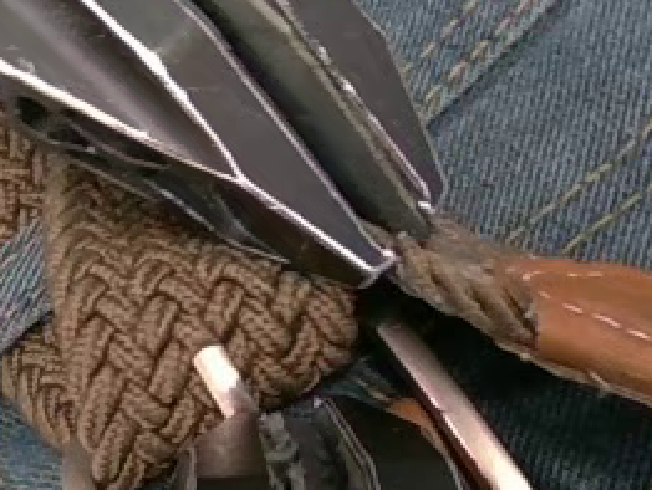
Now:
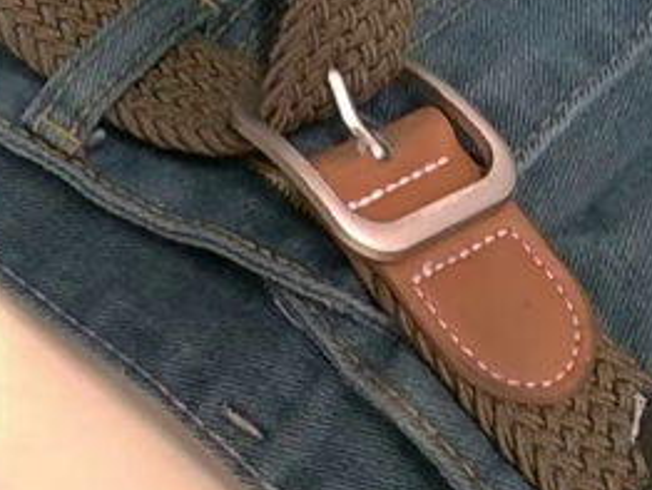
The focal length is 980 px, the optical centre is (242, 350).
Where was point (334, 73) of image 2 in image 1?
moved
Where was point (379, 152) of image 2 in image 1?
moved
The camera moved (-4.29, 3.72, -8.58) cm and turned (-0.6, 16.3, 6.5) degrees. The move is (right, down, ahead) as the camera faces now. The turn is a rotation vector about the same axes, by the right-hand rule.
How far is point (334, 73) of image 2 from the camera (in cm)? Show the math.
Same point in image 1: it moved, so can't triangulate
Estimated depth ~ 12.4 cm
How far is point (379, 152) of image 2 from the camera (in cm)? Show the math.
Same point in image 1: it moved, so can't triangulate
Estimated depth ~ 12.3 cm
